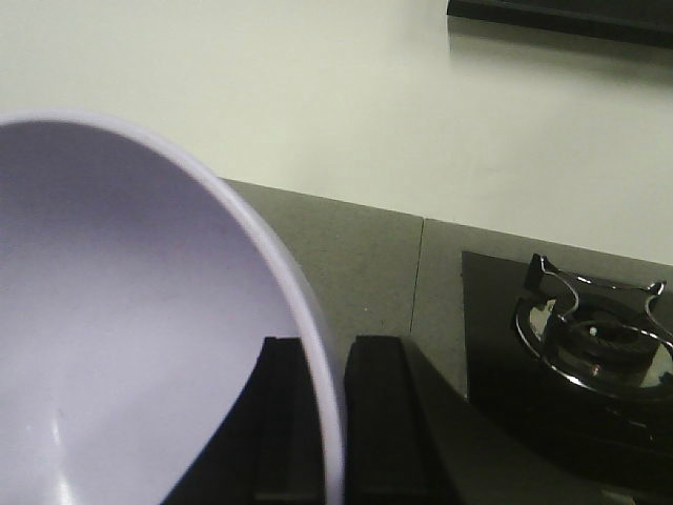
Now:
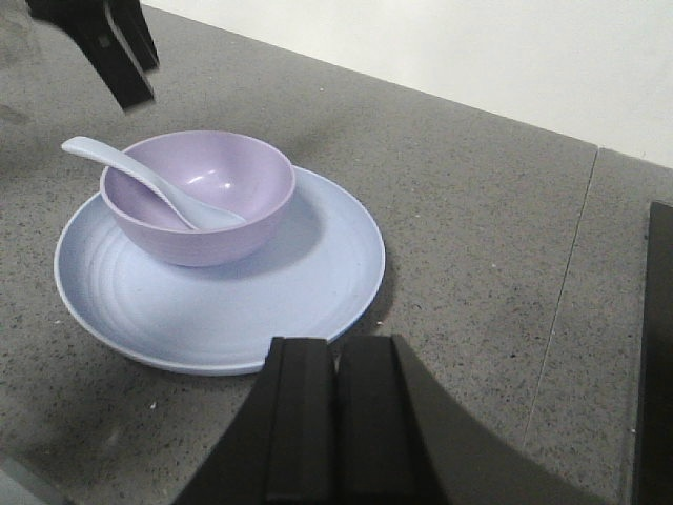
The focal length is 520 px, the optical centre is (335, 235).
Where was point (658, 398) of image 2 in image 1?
[477, 372]
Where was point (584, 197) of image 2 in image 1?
[418, 254]
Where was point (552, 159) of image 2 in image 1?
[394, 230]
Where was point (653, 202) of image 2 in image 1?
[463, 251]
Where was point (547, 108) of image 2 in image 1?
[385, 195]
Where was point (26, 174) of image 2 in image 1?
out of view
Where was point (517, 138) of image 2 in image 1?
[368, 218]
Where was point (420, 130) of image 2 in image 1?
[297, 221]
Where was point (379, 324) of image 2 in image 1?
hidden
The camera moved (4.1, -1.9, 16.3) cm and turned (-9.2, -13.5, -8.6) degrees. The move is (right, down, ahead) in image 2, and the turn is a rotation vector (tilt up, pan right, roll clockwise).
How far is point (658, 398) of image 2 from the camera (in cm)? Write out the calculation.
Same point in image 1: (477, 372)
Lens distortion: small
With the camera's turn undone = (477, 372) rotated by (9.2, 13.5, 8.6) degrees = (595, 324)
Disparity in y = 324 - 398 = -74 px
Pixels from centre = 324 - 235 = 89 px
Depth = (focal length * move down - pixels from centre * move ahead) / disparity = (520 * (-1.9) - 89 * 16.3) / (-74) = (-988 - 1450.7) / (-74) = -2438.7 / (-74) = 33.0 cm
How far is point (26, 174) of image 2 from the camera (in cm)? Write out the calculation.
Same point in image 1: out of view, so can't triangulate
Estimated depth: about 45.0 cm
